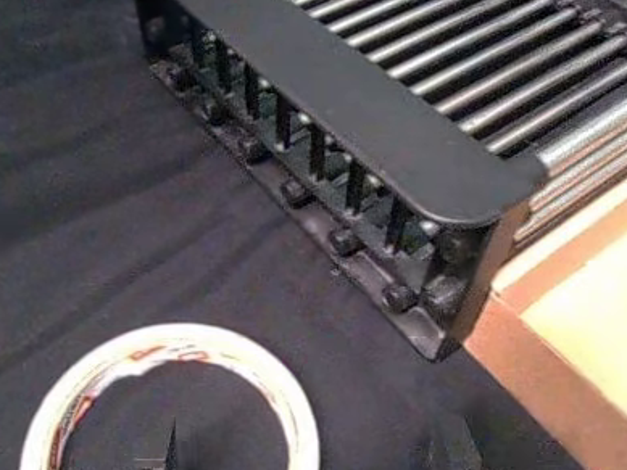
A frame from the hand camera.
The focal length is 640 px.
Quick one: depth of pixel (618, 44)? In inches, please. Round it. 13
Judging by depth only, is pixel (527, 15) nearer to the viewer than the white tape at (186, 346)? no
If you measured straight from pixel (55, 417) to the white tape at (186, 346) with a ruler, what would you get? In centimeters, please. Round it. 5
